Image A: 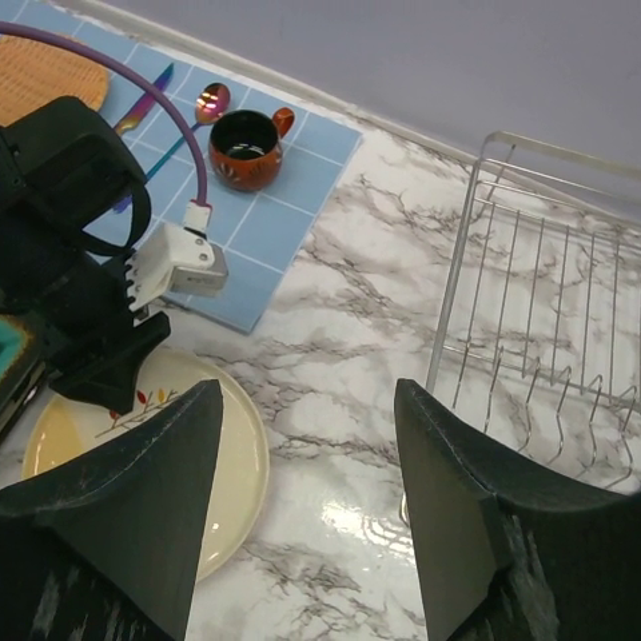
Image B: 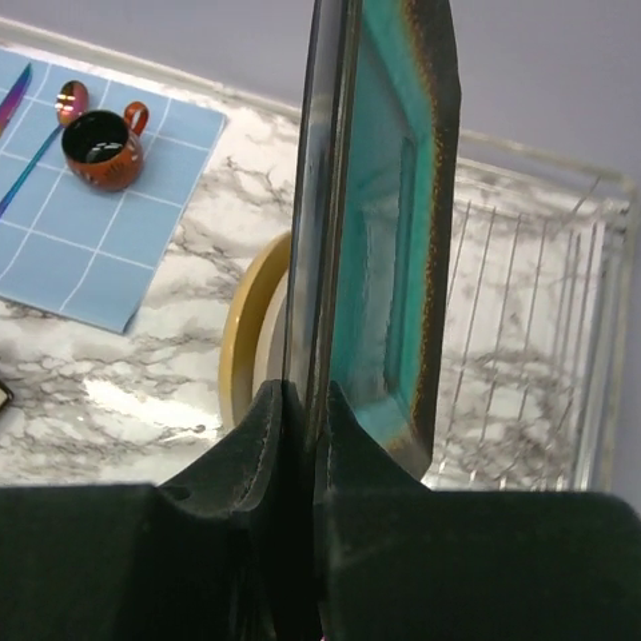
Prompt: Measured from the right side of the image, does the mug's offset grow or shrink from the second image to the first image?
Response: Shrink.

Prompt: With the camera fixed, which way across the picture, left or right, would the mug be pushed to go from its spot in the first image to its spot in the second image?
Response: Left.

